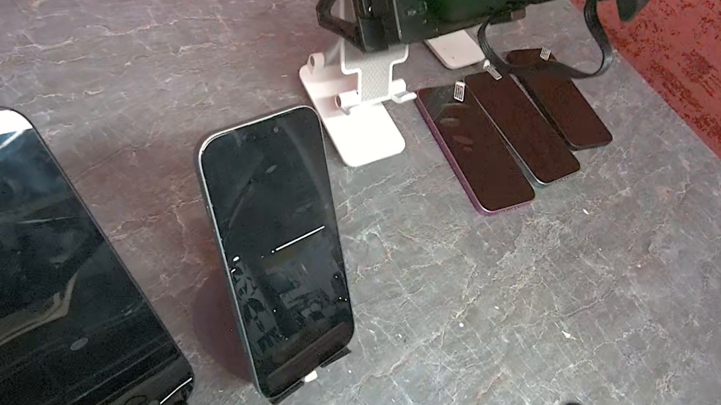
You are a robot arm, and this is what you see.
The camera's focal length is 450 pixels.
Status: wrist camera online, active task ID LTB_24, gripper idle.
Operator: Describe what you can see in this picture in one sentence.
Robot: Several dark-screened phones are on a grey marbled surface, some propped up and others lying flat, with a white stand and a black device with a strap near the top.
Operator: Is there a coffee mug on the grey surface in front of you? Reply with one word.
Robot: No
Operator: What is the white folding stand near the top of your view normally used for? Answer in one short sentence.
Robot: It is normally used to hold a phone or similar device upright.
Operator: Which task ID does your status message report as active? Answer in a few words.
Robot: Task ID LTB_24
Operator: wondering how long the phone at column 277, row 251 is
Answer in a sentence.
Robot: The real-world length of the phone at column 277, row 251 comes to approximately 14.5 centimeters.
